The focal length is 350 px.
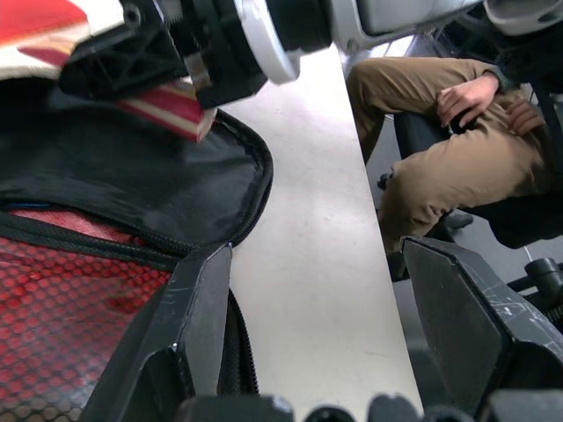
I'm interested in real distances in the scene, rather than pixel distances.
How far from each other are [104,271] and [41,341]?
30 millimetres

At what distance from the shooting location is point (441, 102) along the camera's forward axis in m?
0.814

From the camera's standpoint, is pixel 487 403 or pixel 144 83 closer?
pixel 487 403

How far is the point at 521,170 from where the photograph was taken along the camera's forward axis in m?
0.702

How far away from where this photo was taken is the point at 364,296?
0.641 ft

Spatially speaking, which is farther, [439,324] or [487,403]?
[439,324]

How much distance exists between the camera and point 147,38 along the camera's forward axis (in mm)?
141

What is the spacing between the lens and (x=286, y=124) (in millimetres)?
270

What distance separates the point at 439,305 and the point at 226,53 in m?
0.124

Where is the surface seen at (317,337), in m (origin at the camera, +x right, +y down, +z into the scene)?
(0.018, 0.061, 0.171)

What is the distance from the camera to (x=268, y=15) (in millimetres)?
131

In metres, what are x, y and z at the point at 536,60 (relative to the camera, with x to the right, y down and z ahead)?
(0.143, -0.087, 0.190)

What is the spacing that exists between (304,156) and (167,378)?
0.687 feet

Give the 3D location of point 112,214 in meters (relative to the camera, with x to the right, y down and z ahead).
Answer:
(-0.071, 0.000, 0.145)

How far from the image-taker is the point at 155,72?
0.499ft

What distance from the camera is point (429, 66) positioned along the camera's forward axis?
2.732 ft

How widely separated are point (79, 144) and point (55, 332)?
9.4 centimetres

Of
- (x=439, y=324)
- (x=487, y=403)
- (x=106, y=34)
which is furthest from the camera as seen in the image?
(x=106, y=34)

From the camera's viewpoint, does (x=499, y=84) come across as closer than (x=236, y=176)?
No

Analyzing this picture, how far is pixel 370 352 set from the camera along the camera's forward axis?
6.89 inches

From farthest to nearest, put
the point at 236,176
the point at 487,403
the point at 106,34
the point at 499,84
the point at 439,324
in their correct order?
1. the point at 499,84
2. the point at 236,176
3. the point at 106,34
4. the point at 439,324
5. the point at 487,403

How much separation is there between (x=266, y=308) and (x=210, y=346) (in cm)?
9.7

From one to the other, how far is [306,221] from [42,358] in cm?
14.7
